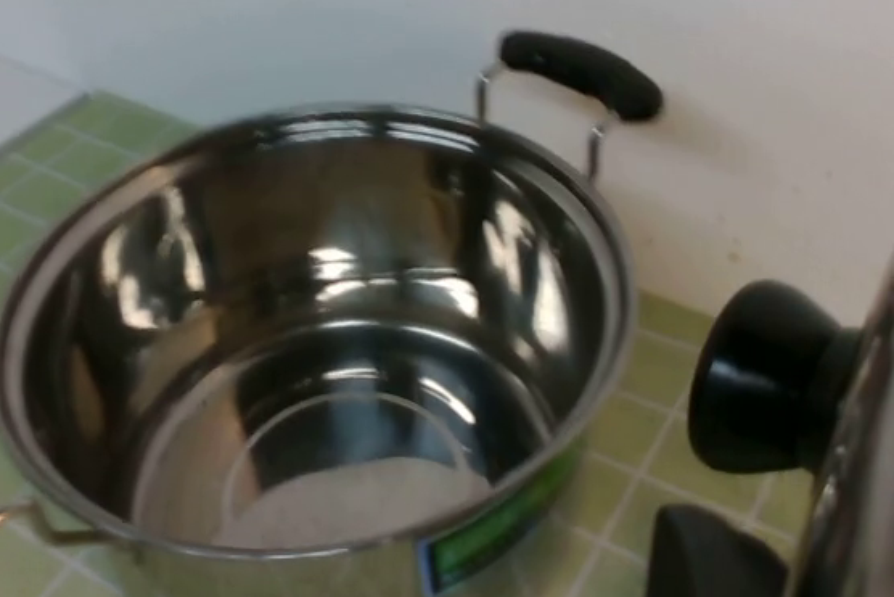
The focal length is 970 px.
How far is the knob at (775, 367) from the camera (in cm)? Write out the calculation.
Physical size: about 3.6 cm
Opposite edges: (738, 474), (801, 293)
Apparent size = sqrt((801 - 738)^2 + (474 - 293)^2) = 192 px
Depth = focal length * physical size / apparent size = 970 * 3.6 / 192 = 18.2 cm
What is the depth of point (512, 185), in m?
0.418
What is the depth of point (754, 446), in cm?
17.8
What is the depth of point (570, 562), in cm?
41.6
